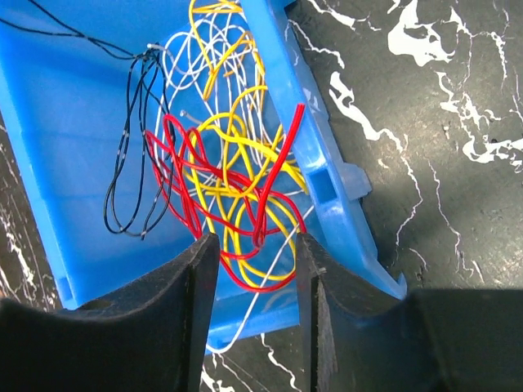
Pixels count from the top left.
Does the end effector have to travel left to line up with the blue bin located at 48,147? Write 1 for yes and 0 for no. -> 1
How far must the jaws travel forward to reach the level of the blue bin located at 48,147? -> 6.3 centimeters.
